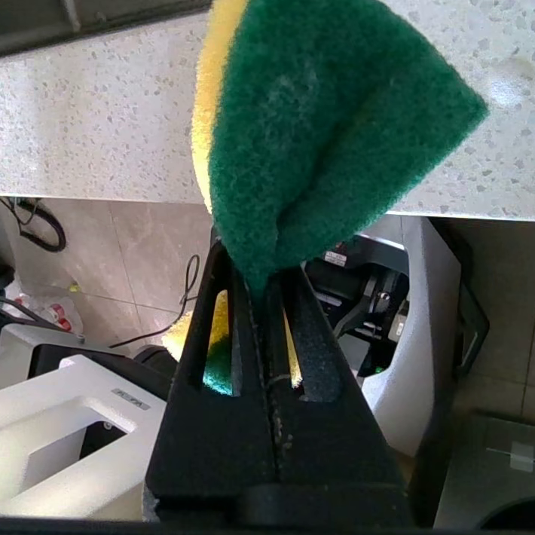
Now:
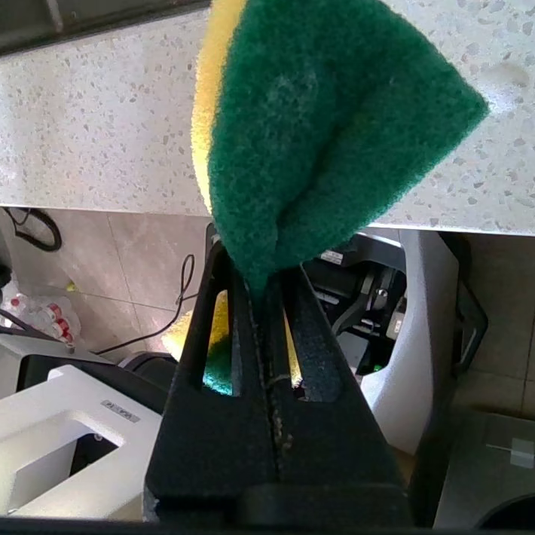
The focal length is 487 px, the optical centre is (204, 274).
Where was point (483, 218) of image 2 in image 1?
[491, 205]
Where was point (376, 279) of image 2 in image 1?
[379, 282]
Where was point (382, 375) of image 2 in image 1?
[383, 377]
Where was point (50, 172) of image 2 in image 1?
[71, 163]
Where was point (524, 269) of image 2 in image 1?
[525, 274]
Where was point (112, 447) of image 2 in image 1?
[121, 434]
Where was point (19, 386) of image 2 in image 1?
[30, 374]
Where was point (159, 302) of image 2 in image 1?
[162, 303]
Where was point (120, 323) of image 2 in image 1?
[122, 324]
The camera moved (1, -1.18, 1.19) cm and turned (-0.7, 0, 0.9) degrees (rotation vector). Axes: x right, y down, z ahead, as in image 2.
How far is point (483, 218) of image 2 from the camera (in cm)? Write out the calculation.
Match in image 1: (491, 205)
Lens distortion: small
With the camera's turn undone = (491, 205) rotated by (0.7, 0, -0.9) degrees = (490, 194)
Parallax in y = 194 - 218 = -24 px
Pixels from centre = 194 - 274 = -80 px
Depth = (focal length · move down - pixels from centre · move ahead) / parallax = (487 · (-1.18) - (-80) · 1.19) / (-24) = (-574.66 - (-95.2)) / (-24) = -479.46 / (-24) = 20.0 cm
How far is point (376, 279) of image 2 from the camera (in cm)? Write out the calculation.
Match in image 1: (379, 282)
Lens distortion: small
With the camera's turn undone = (379, 282) rotated by (0.7, 0, -0.9) degrees = (379, 273)
Parallax in y = 273 - 279 = -6 px, too small to triangulate
Depth ≈ 98.1 cm
